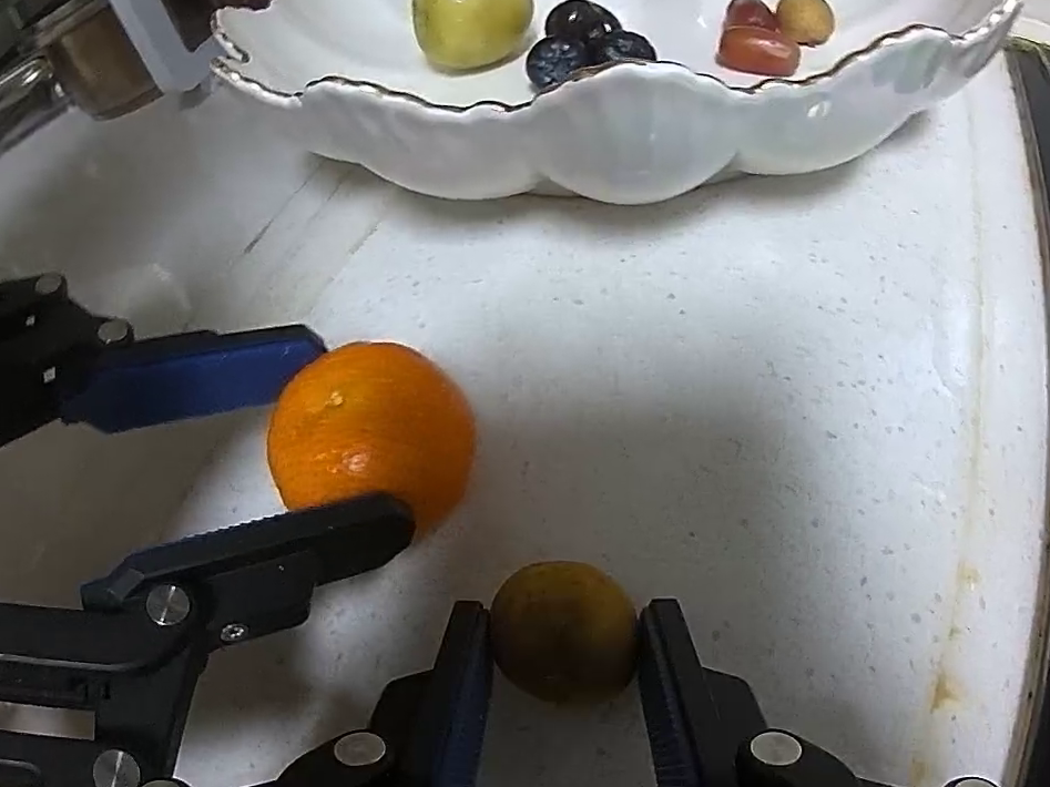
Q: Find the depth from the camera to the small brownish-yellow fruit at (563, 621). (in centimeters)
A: about 10.9 cm
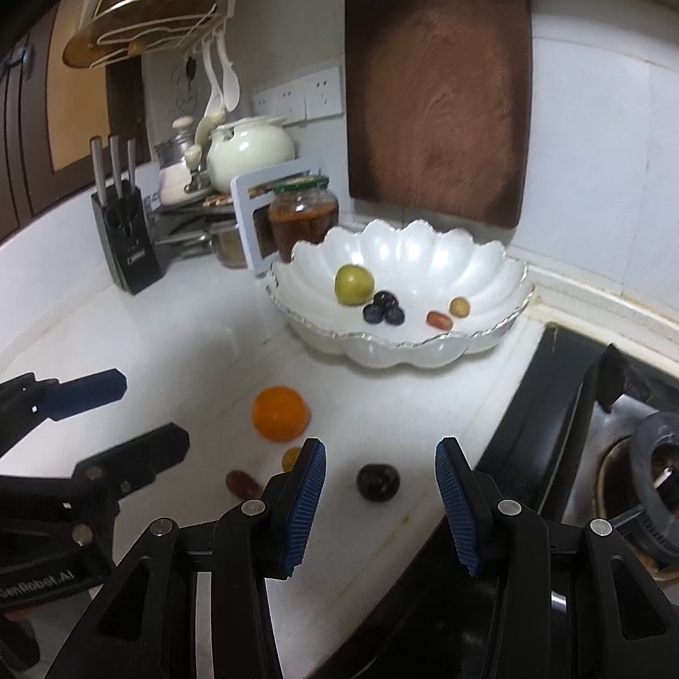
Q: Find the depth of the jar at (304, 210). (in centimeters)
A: about 39.1 cm
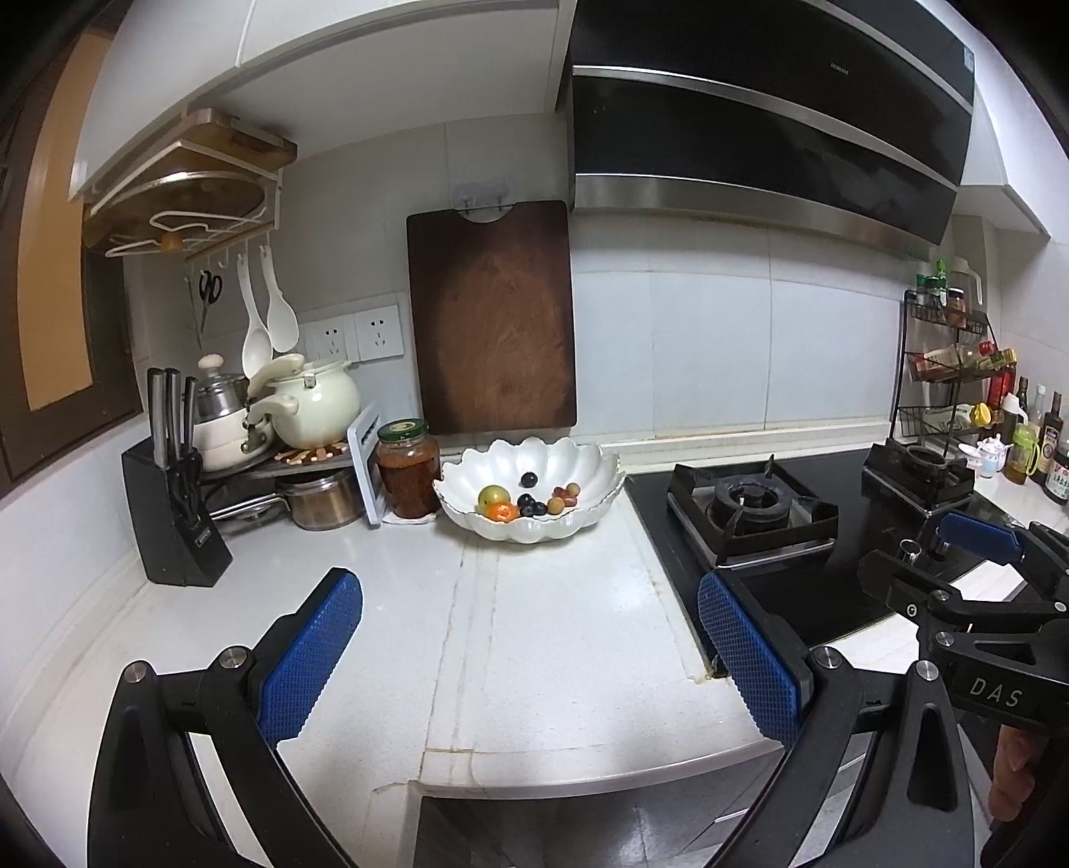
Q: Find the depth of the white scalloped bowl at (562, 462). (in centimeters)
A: about 72.4 cm
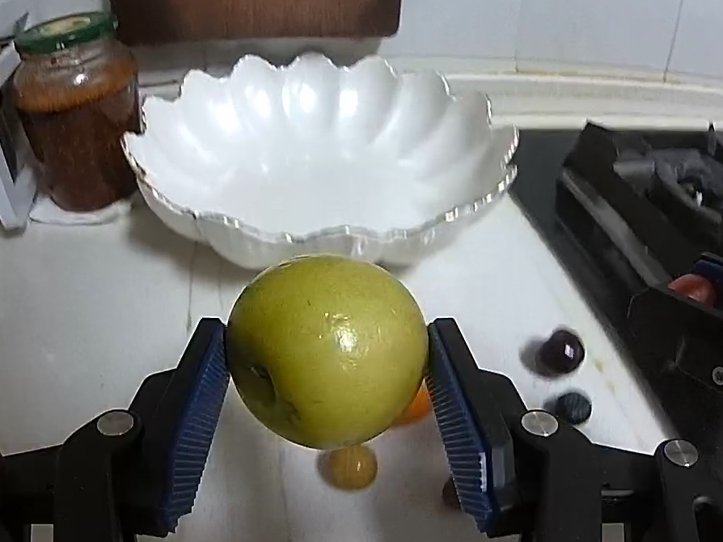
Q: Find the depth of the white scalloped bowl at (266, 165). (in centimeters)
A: about 42.3 cm
